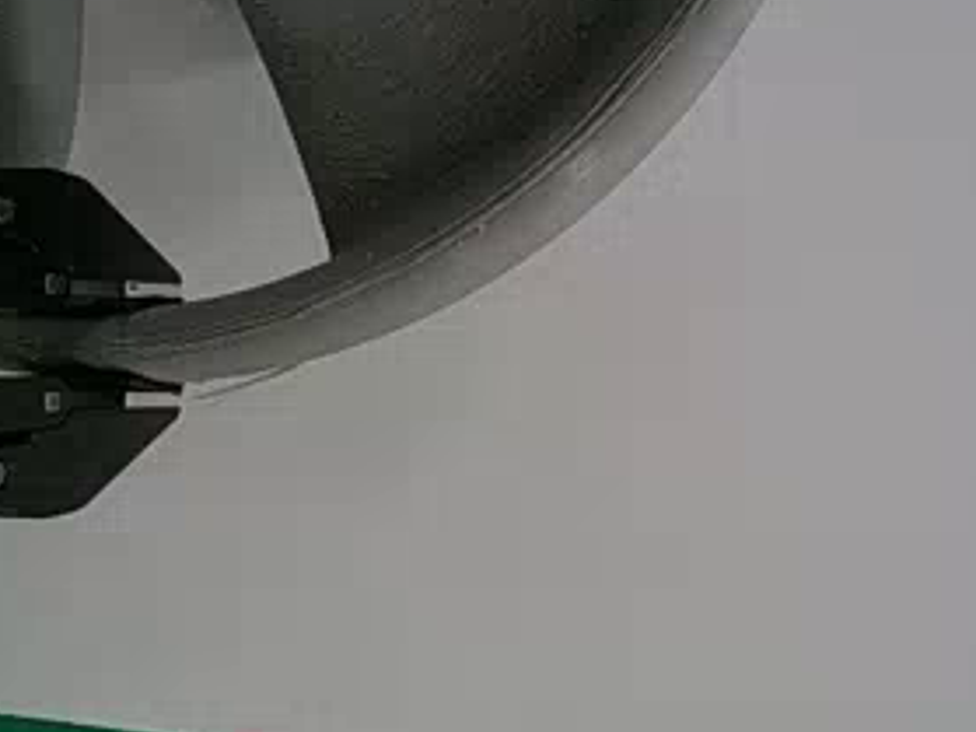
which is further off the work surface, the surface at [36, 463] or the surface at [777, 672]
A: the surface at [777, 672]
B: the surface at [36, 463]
B
